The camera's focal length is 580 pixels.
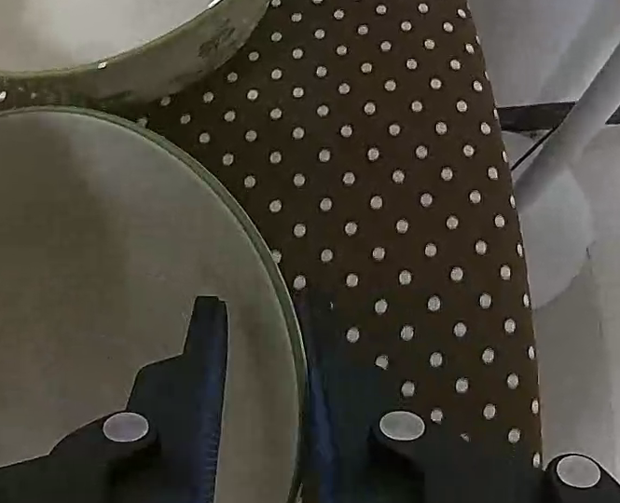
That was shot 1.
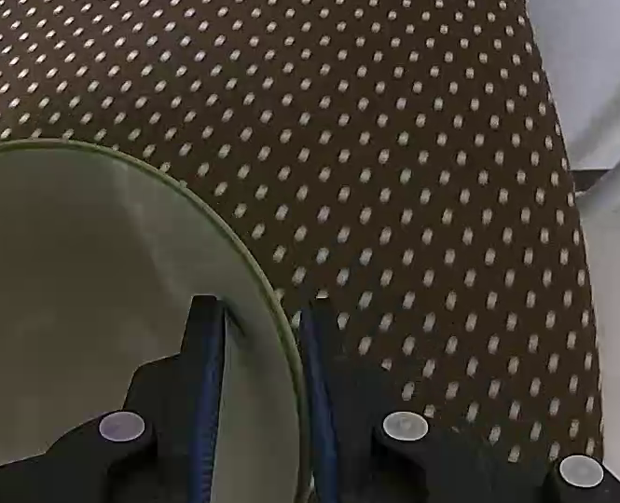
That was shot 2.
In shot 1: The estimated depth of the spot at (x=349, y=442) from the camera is 8.2 cm.
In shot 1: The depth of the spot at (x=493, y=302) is 17.1 cm.
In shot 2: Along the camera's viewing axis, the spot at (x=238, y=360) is 11.7 cm out.
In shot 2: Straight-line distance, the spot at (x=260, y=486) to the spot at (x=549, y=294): 14.5 cm.
